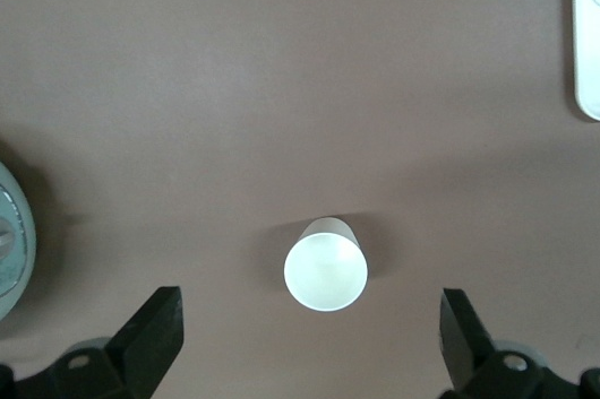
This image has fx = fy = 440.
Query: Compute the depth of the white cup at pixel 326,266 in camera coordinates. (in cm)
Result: 40.1 cm
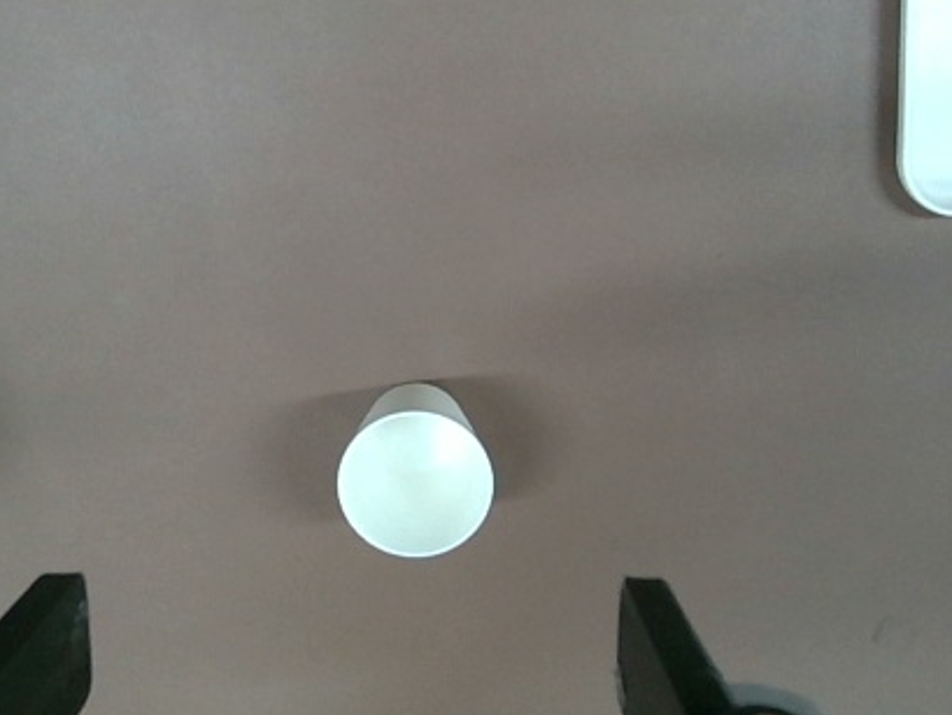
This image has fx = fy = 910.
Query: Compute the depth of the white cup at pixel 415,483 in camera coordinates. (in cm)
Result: 44.1 cm
